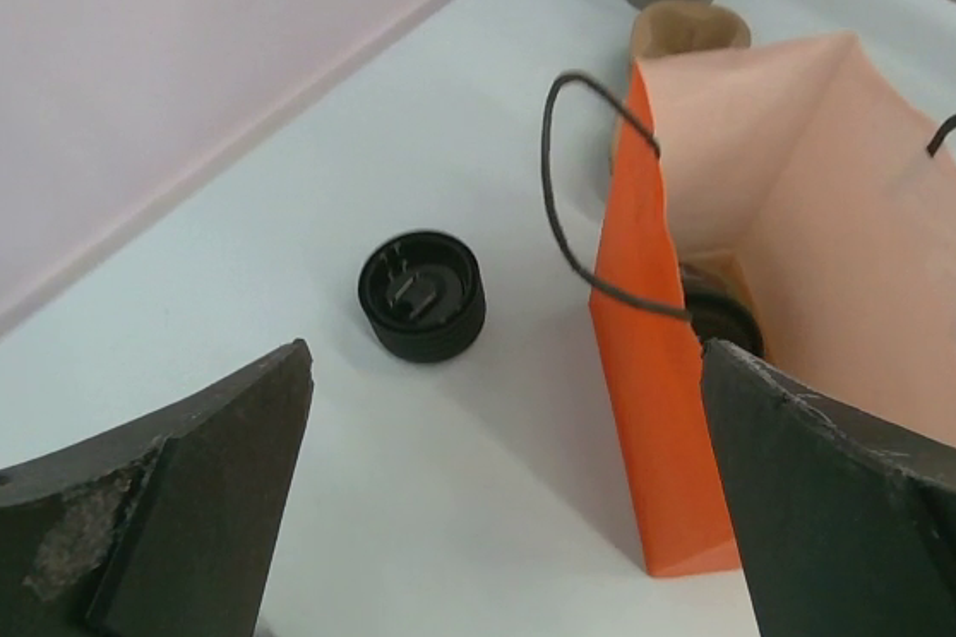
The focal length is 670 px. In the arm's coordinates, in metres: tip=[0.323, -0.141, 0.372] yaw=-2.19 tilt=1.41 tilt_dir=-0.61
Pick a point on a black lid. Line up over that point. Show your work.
Black lid: at (420, 286)
Going straight down, the gripper lands at: (542, 564)
Error right in the picture ~ -0.087 m
Error up in the picture ~ 0.191 m
Picture right, in the arm's axes = (cos(yaw), sin(yaw)) = (cos(-2.19), sin(-2.19)) = (-0.580, -0.814)
Picture up, in the arm's axes = (-sin(yaw), cos(yaw)) = (0.814, -0.580)
Move = error right * picture right + error up * picture up = -0.087 * (-0.580, -0.814) + 0.191 * (0.814, -0.580) = (0.206, -0.040) m
Target = tip + move = (0.323, -0.141) + (0.206, -0.040) = (0.529, -0.181) m
Distance to move = sqrt(0.206**2 + (-0.040)**2) = 0.210 m
Lined up to begin with (within 0.02 m)? 0.210 >= 0.02, so no
